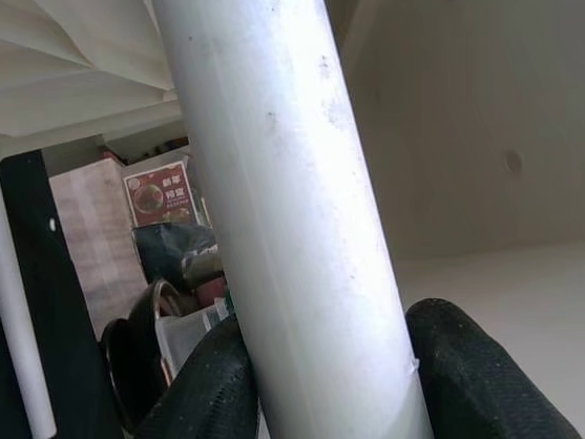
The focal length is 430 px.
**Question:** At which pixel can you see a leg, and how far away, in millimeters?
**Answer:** x=275, y=181, 67 mm

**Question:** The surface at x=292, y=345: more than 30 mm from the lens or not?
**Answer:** Yes.

